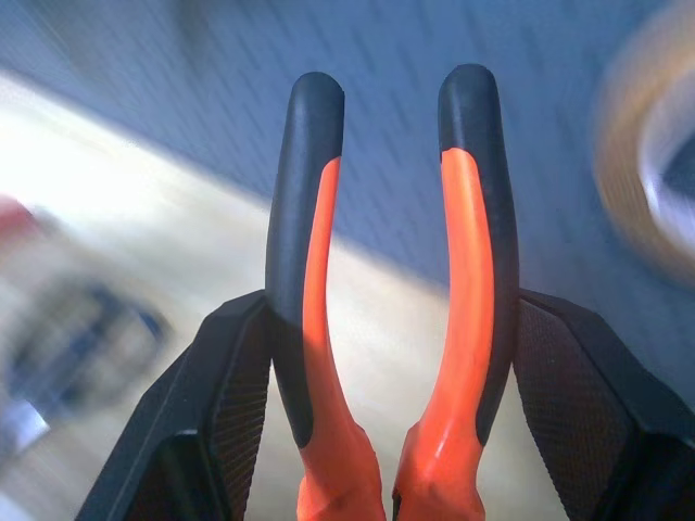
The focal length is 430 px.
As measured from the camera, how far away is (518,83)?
0.582 ft

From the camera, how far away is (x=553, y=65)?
0.167 metres

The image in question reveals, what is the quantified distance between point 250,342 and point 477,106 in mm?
69

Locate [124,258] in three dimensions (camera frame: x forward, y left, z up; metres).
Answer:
(0.317, 0.162, 0.001)

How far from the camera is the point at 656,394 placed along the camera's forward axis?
62mm

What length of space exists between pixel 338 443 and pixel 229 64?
235mm

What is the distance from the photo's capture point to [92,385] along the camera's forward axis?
260 mm

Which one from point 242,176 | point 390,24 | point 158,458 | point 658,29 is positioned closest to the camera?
point 158,458

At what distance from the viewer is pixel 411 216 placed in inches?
10.41

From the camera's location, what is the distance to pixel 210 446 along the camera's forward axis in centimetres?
6.0

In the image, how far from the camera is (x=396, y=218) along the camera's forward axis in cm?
27.2

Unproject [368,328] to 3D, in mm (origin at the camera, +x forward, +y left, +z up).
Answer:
(290, -18, -47)

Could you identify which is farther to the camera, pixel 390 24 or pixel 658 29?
pixel 390 24

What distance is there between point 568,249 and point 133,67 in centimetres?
31.3

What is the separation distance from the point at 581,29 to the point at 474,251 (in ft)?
0.397

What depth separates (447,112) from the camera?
0.096 m

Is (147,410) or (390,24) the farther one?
(390,24)

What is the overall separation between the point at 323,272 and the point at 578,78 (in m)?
0.143

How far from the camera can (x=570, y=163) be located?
19.0cm

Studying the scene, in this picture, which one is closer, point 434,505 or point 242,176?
point 434,505

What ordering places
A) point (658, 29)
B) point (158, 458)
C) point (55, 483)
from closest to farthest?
point (158, 458), point (658, 29), point (55, 483)

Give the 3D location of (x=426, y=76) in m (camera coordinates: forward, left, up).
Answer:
(0.196, -0.039, 0.084)

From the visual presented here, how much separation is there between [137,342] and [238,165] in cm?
14.5
